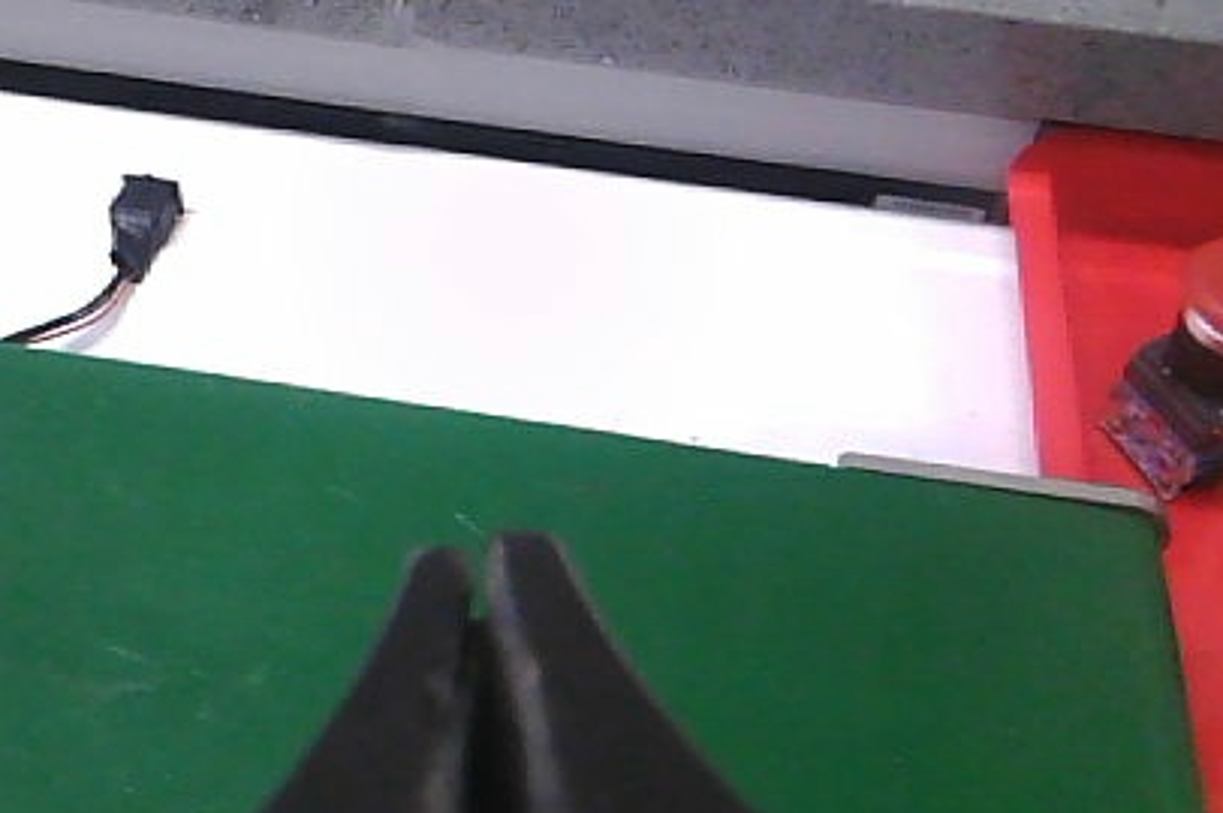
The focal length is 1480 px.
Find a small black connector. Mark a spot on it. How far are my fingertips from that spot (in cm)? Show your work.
Where the fingertips would meet: at (507, 662), depth ≈ 11.7 cm
Small black connector: at (149, 212), depth ≈ 51.2 cm
Forward = object depth - fingertip depth = 51.2 - 11.7 = 39.5 cm
Right of the fingertips ≈ -11.4 cm
Down from the fingertips ≈ -4.7 cm
Straight-line distance = sqrt(forward^2 + right^2 + down^2) = sqrt(39.5^2 + (-11.4)^2 + (-4.7)^2) = 41.4 cm
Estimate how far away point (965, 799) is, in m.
0.312
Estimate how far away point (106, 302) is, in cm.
49.3
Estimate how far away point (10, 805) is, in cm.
30.8
